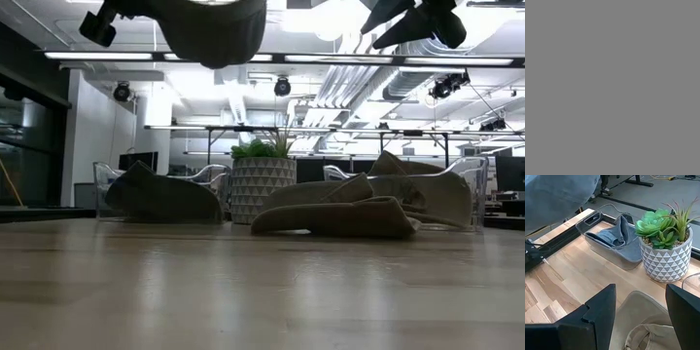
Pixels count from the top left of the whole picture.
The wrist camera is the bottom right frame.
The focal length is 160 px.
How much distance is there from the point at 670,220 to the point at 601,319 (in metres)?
0.336

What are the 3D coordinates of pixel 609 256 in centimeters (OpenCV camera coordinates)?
(-0.9, -1.9, 54.5)

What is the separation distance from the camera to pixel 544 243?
2.422ft

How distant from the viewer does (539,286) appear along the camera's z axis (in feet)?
1.825

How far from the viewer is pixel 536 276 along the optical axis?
1.962ft

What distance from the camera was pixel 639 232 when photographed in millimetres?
377

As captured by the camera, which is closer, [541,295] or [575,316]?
[575,316]

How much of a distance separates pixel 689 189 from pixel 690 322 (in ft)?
9.528

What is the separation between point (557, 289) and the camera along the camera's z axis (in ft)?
1.710

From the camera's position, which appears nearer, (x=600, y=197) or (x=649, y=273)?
(x=649, y=273)

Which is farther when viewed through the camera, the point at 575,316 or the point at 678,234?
the point at 678,234

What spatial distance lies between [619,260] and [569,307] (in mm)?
202

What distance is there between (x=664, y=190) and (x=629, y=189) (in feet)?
2.296

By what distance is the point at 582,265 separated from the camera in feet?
1.878

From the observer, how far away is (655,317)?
31.5cm

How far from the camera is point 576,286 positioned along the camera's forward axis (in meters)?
0.507

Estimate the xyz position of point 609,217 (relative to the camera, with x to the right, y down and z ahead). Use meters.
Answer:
(-0.013, -0.207, 0.731)
